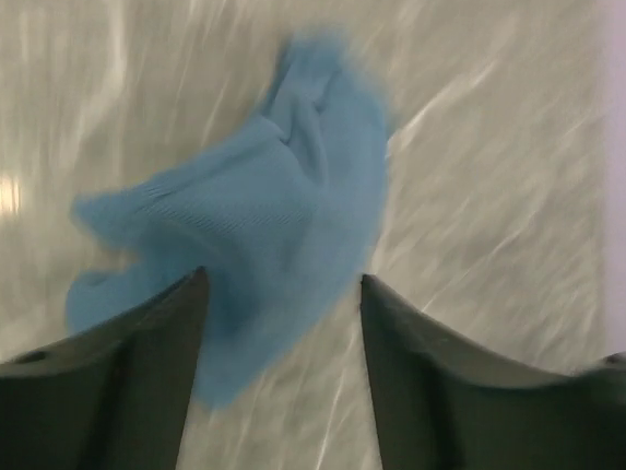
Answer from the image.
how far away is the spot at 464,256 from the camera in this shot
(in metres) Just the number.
0.483
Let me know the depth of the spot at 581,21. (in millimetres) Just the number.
613
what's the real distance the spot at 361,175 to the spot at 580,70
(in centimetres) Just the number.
44.3
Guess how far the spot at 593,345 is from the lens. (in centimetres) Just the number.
62.4
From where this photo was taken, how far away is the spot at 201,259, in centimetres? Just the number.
32.6
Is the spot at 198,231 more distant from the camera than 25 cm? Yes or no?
Yes
